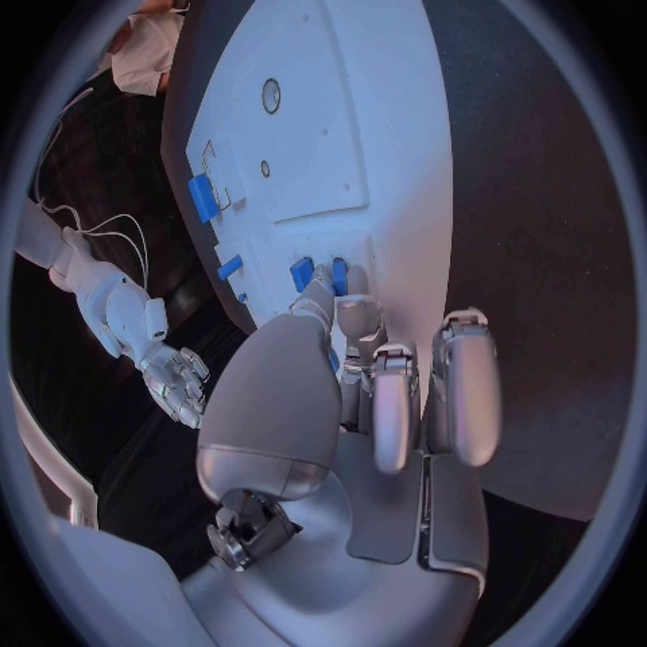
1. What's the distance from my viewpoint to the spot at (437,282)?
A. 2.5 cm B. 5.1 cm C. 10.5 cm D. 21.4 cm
C
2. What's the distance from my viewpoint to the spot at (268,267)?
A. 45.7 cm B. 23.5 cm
B
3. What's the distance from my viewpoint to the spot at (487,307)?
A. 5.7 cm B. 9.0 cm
B
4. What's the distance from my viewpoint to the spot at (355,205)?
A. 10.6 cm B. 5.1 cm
A
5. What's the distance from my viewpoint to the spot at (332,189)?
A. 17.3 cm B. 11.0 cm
B
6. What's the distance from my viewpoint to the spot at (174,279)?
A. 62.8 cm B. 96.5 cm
B
